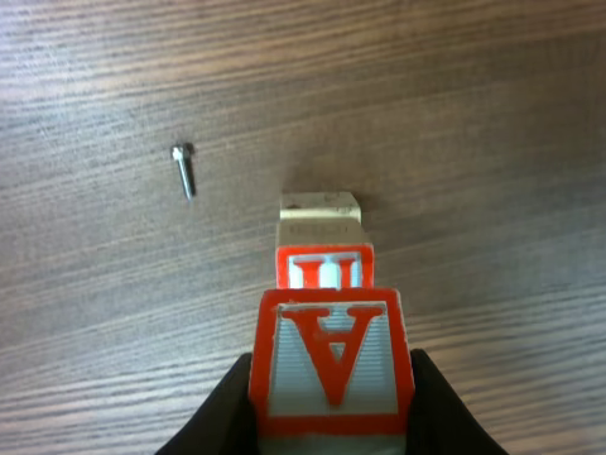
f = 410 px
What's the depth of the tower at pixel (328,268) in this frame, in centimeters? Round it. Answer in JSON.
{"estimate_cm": 13}
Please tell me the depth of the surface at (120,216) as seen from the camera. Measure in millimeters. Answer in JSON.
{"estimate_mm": 182}
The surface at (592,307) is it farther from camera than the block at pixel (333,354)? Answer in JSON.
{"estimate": true}
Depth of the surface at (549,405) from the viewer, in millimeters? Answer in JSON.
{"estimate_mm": 221}
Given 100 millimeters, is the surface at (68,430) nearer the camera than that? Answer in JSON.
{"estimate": false}
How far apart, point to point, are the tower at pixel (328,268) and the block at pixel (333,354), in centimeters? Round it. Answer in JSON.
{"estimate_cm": 5}
